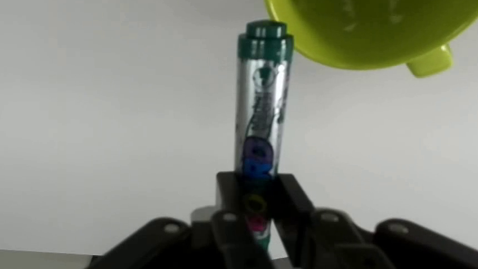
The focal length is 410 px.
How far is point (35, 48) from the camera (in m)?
0.338
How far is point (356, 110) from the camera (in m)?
0.323
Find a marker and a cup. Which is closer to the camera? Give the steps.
Marker: at (265, 43), depth: about 13.9 cm
Cup: at (374, 6), depth: about 21.0 cm
Compare the depths: 13.9 < 21.0
Answer: marker
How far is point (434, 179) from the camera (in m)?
0.364
